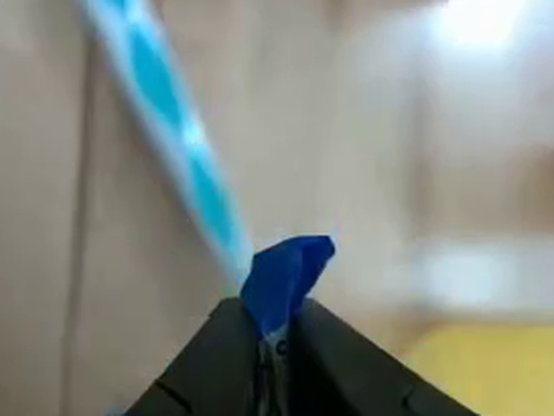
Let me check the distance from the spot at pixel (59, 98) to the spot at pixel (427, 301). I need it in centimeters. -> 14.5 cm
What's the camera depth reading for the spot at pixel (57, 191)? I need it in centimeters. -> 16.3 cm
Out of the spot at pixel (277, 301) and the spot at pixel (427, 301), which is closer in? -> the spot at pixel (277, 301)
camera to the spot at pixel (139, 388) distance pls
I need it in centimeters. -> 17.4 cm
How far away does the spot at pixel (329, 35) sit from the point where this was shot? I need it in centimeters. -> 21.9 cm
